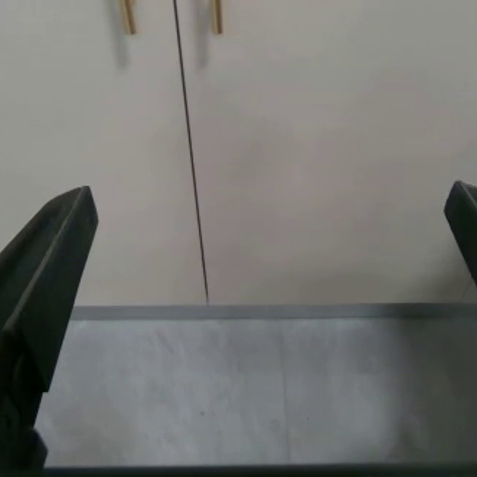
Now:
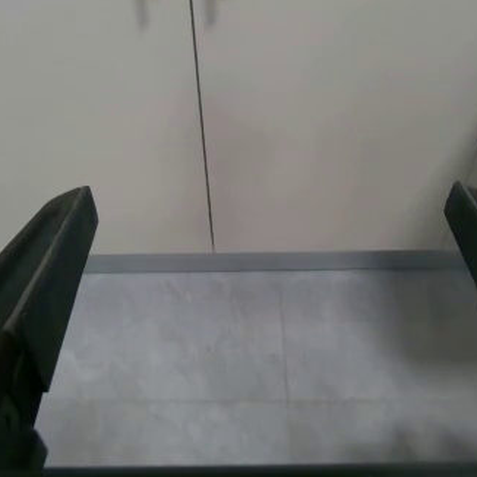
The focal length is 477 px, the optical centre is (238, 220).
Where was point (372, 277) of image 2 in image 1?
[381, 326]
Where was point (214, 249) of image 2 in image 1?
[209, 301]
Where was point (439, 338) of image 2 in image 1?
[458, 400]
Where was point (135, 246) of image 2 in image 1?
[120, 298]
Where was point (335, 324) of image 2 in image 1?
[343, 382]
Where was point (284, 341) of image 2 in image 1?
[286, 403]
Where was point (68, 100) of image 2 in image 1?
[38, 147]
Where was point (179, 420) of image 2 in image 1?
out of view
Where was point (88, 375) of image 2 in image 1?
[67, 444]
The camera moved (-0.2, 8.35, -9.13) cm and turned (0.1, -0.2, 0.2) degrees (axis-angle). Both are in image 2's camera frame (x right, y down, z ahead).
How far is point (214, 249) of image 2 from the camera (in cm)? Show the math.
Match in image 1: (209, 301)
Lens distortion: small
Corrected for the turn = (209, 301) rotated by (-0.1, 0.2, -0.2) degrees = (211, 302)
Disparity in y = 302 - 249 = 53 px
Pixels from centre = 302 - 220 = 82 px
Depth = (focal length * move down - pixels from centre * move ahead) / disparity = (477 * 8.35 - 82 * (-9.13)) / 53 = (3982.95 - (-748.66)) / 53 = 4731.61 / 53 = 89.3 cm
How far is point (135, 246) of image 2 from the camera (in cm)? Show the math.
Match in image 1: (120, 298)
Lens distortion: small
Corrected for the turn = (120, 298) rotated by (-0.1, 0.2, -0.2) degrees = (122, 299)
Disparity in y = 299 - 246 = 53 px
Pixels from centre = 299 - 220 = 79 px
Depth = (focal length * move down - pixels from centre * move ahead) / disparity = (477 * 8.35 - 79 * (-9.13)) / 53 = (3982.95 - (-721.27)) / 53 = 4704.22 / 53 = 88.8 cm
